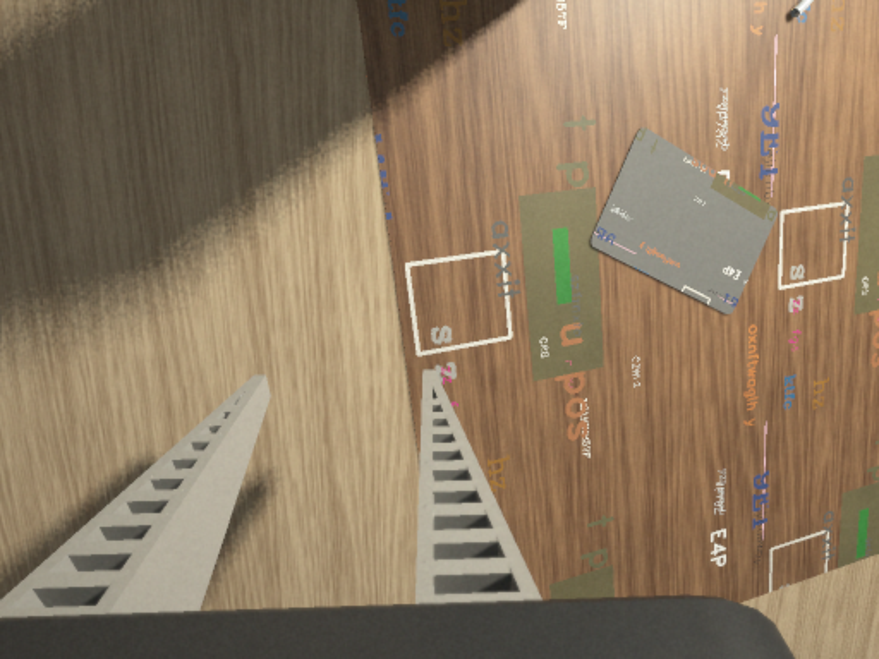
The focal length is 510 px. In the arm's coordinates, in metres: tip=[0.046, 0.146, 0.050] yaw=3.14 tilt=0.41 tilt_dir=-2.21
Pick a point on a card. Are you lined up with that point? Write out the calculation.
Card: at (684, 223)
Where the gripper would land: (336, 350)
Error right in the image: about 0.156 m
Error up in the image: about 0.044 m
Image right, in the arm's axes = (cos(yaw), sin(yaw)) = (cos(3.14), sin(3.14)) = (-1.000, 0.002)
Image up, in the arm's axes = (-sin(yaw), cos(yaw)) = (-0.002, -1.000)
Move = error right * image right + error up * image up = 0.156 * (-1.000, 0.002) + 0.044 * (-0.002, -1.000) = (-0.156, -0.044) m
Goal = tip + move = (0.046, 0.146) + (-0.156, -0.044) = (-0.110, 0.102) m
Distance to move = sqrt((-0.156)^2 + (-0.044)^2) = 0.162 m
Lined up (within 0.02 m)? 0.162 >= 0.02, so no
